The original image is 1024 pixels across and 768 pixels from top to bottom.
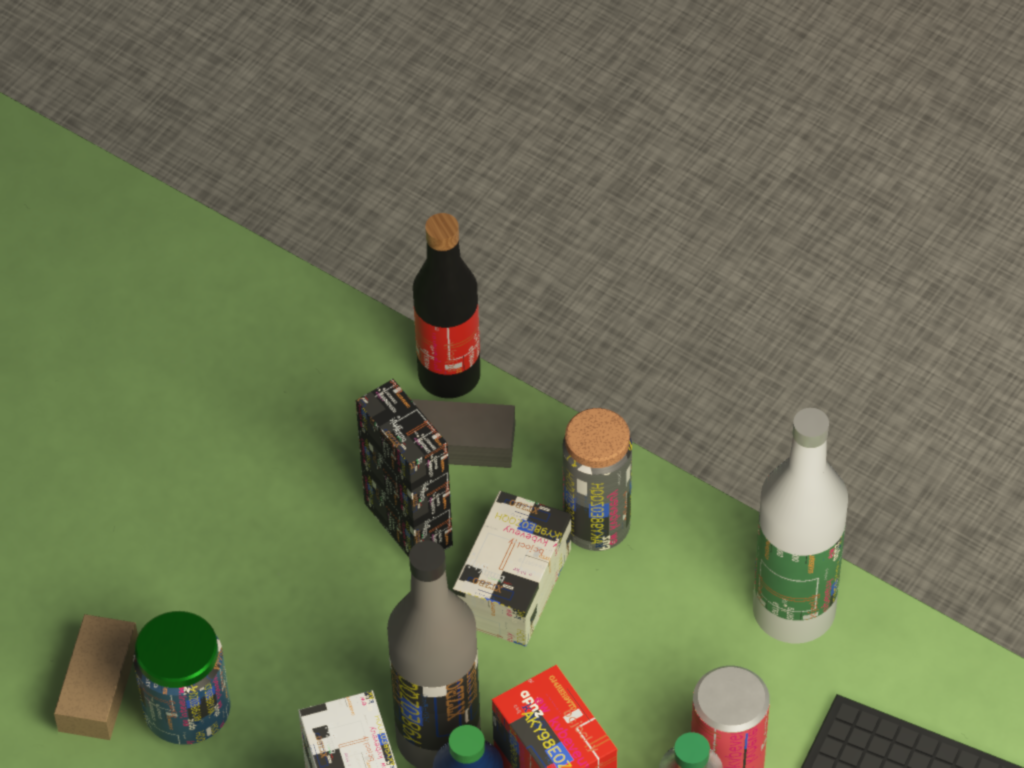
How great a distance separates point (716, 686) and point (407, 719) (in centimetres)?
27.1

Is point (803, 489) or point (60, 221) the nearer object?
point (803, 489)

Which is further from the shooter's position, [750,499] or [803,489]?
[750,499]

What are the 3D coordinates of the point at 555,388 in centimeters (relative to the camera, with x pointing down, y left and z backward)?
(0.5, -5.2, -446.9)

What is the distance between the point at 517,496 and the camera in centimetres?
338.2

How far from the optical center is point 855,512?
4.36m

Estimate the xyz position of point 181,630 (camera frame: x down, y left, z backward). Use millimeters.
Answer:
(216, 289, -3244)

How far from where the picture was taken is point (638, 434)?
14.531 ft

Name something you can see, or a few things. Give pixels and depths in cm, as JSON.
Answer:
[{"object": "jar", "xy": [181, 678], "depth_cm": 321.7}, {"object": "box", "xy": [514, 566], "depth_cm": 333.9}]

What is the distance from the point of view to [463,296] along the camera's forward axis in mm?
3402

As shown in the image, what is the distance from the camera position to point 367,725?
10.277 feet

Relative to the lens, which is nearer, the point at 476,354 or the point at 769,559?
the point at 769,559

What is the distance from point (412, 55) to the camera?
15.648 feet

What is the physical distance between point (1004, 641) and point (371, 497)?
110.4 cm

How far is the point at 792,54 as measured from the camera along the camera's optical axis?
4761mm

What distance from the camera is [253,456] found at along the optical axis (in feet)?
11.43

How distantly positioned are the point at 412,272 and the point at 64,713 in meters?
1.38

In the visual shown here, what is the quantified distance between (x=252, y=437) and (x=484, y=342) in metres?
1.04
